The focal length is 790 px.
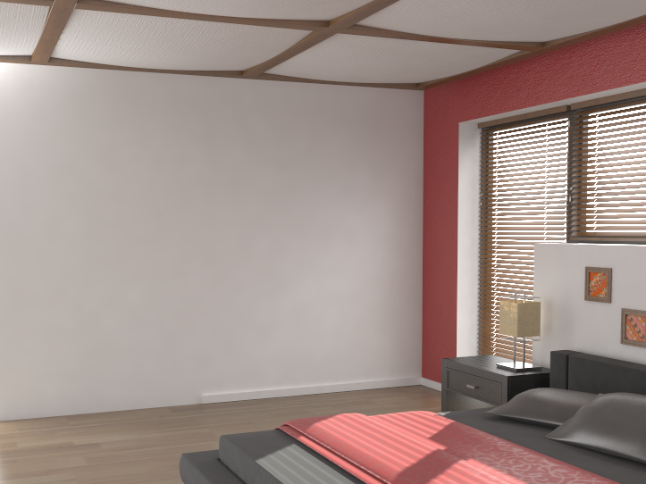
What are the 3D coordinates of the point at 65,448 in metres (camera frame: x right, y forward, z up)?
(-1.53, 4.58, -1.23)

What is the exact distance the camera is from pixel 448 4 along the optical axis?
3.80 metres

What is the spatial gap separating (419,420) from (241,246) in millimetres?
2420

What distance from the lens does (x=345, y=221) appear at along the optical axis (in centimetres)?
631

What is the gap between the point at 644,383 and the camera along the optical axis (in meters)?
4.15

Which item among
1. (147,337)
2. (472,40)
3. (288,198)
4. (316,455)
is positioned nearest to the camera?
(316,455)

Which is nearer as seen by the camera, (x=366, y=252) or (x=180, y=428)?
(x=180, y=428)

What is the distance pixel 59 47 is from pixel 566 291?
3.37 meters

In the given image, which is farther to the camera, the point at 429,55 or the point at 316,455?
the point at 429,55

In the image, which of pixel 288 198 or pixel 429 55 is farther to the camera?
pixel 288 198

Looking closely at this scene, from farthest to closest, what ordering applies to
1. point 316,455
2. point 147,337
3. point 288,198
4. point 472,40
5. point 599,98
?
point 288,198 > point 147,337 > point 599,98 > point 472,40 > point 316,455

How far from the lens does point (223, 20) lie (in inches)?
160

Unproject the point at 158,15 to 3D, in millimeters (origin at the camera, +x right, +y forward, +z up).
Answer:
(-816, 3947, 1122)

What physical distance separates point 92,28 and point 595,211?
3.26 metres

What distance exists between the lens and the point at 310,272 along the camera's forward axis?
20.3 feet

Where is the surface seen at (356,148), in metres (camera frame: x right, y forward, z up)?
(0.27, 6.35, 0.74)

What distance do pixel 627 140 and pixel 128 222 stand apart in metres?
3.31

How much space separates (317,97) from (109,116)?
1616mm

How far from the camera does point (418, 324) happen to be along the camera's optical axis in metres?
6.61

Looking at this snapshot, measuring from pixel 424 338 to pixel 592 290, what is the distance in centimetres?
206

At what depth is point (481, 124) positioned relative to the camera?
615cm

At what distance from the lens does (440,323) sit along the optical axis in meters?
6.38

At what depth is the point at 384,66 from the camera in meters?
5.09
